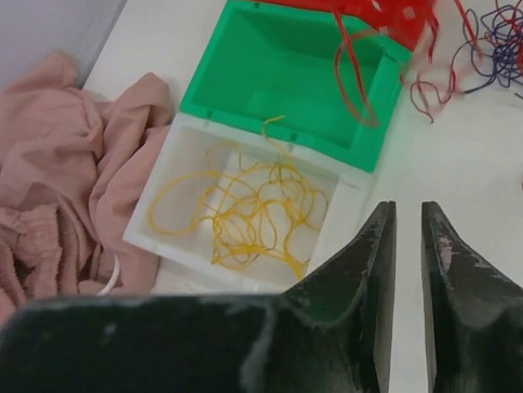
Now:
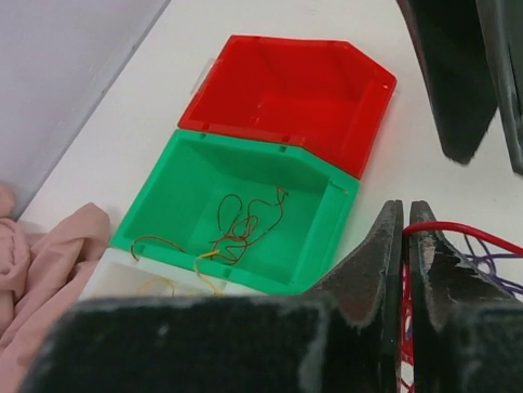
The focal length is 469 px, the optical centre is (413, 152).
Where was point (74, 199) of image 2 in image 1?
[134, 68]
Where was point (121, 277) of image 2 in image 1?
[194, 140]
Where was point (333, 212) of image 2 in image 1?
[388, 83]
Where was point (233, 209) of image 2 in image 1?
[287, 80]
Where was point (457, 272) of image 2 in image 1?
on the gripper
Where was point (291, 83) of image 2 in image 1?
out of view
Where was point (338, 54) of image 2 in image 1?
out of view
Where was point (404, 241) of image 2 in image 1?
on the gripper
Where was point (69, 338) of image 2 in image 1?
on the gripper
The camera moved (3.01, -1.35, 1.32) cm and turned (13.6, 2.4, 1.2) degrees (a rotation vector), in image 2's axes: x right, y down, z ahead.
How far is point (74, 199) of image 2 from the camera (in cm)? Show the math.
Same point in image 1: (134, 68)
Lens distortion: too large to triangulate
Estimated depth ≈ 53.3 cm
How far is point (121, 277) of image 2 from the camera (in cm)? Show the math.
Same point in image 1: (194, 140)
Lens distortion: small
With the camera's turn undone = (194, 140) rotated by (-13.6, -2.4, -1.2) degrees = (165, 259)
Disparity in x = 165 - 121 = 44 px
Pixels from centre = 165 - 413 = -248 px
Depth = (focal length · move right - pixels from centre · move ahead) / disparity = (469 · 3.01 - (-248) · 1.32) / 44 = (1411.69 - (-327.36)) / 44 = 1739.05 / 44 = 39.5 cm
